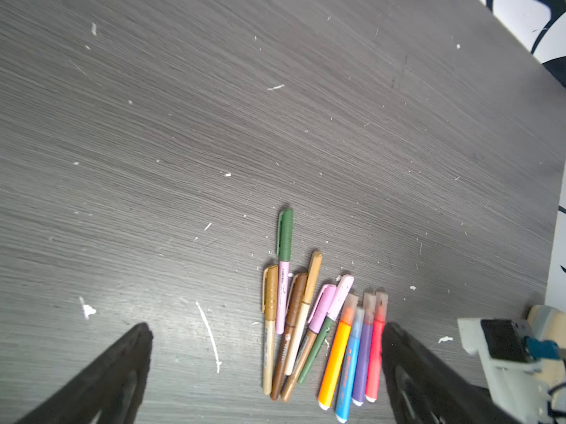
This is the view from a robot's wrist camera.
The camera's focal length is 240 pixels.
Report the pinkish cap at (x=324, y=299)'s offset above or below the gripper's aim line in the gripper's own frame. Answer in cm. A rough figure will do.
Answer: 15 cm down
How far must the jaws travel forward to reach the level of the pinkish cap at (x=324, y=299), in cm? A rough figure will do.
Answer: about 15 cm
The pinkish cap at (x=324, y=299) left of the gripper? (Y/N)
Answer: N
